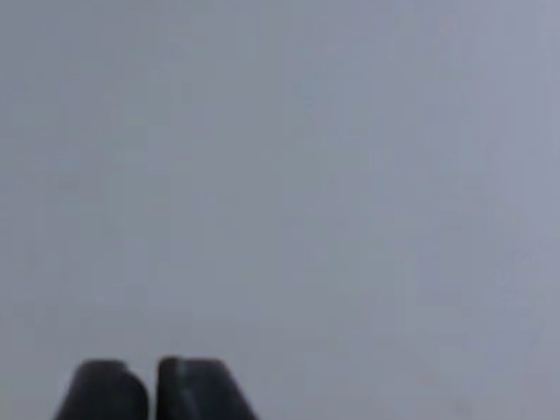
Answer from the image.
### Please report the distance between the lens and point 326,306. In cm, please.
28.1cm

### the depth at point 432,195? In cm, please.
28.2cm

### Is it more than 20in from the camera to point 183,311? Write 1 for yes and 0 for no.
0

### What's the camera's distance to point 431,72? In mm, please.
281mm

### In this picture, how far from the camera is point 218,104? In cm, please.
27.7cm

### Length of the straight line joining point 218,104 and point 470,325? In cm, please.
7.3cm

